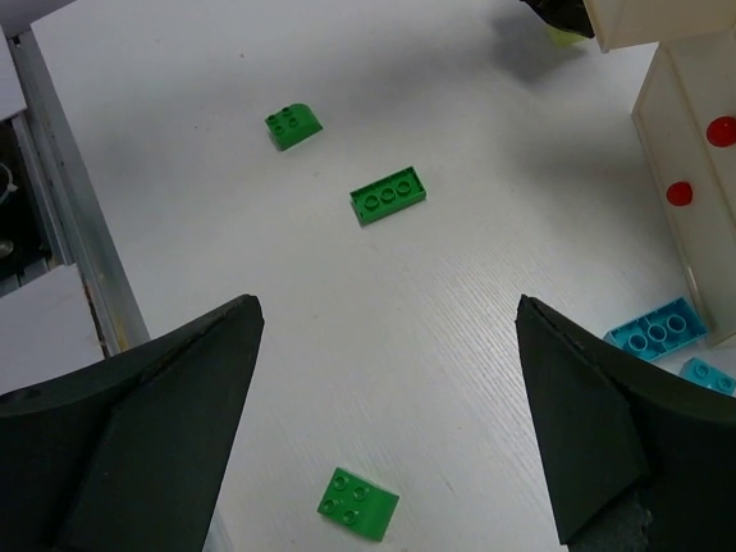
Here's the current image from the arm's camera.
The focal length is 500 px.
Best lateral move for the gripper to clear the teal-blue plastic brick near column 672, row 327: left.
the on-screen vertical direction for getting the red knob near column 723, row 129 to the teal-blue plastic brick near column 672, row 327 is down
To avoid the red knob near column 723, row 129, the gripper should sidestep left.
